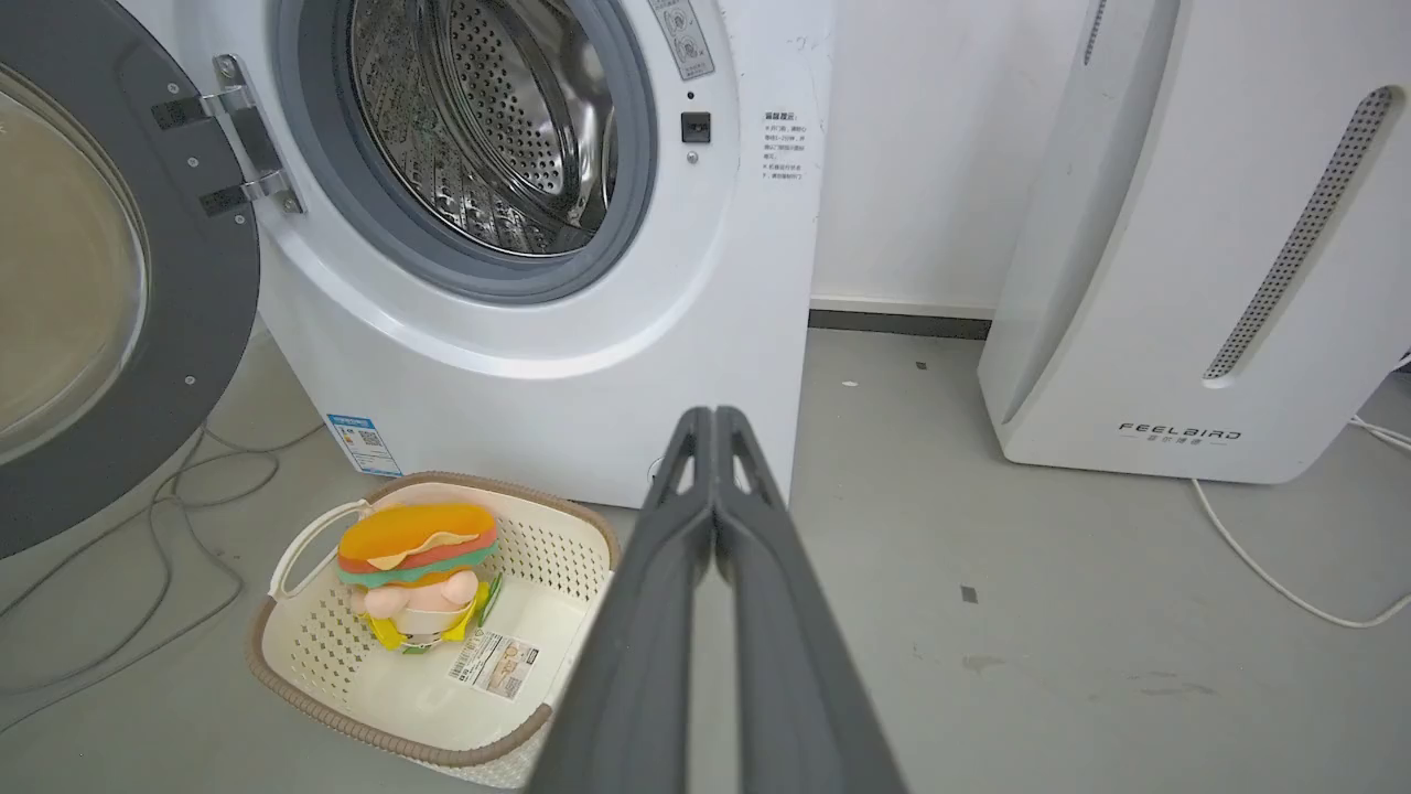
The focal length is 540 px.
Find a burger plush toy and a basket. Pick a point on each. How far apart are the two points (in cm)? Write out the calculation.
Burger plush toy: at (413, 547), depth ≈ 51.5 cm
Basket: at (448, 707), depth ≈ 53.4 cm
Offset in the image plane ≈ 16.9 cm
Depth offset = 53.4 - 51.5 = 1.9 cm
Distance = √(offset in the image plane² + depth offset²) = √(16.9² + 1.9²) = 17.0 cm
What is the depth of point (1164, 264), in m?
0.531
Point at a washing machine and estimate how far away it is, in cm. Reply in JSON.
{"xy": [492, 183], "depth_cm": 81.6}
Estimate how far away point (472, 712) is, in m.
0.530
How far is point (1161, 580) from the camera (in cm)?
61.4
